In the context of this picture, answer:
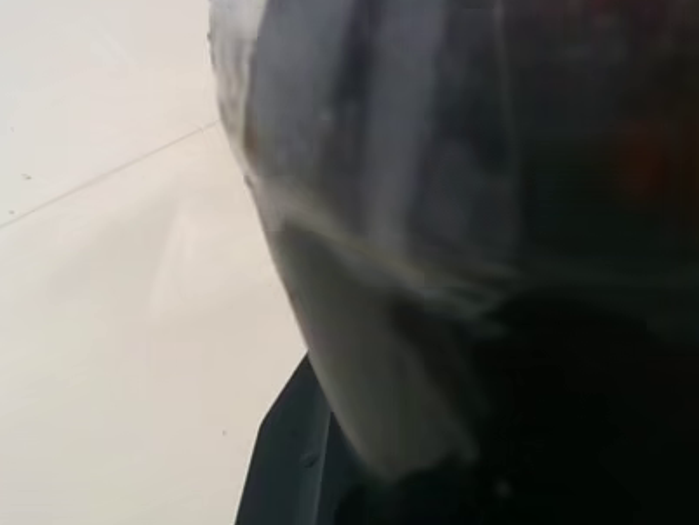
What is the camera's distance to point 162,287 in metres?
0.192

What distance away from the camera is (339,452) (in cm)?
6.6

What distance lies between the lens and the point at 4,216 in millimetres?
230

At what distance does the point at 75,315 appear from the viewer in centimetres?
19.0

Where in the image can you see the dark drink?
[599,221]

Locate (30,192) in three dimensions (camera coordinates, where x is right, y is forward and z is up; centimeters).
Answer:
(-10.6, 23.9, 2.4)

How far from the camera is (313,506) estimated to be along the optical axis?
2.51 inches

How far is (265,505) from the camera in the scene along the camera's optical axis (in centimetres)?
6.6

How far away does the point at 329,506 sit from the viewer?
63 millimetres

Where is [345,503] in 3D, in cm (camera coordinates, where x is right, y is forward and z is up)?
(0.0, 6.5, -2.2)

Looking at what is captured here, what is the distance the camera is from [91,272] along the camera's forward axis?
0.203 metres
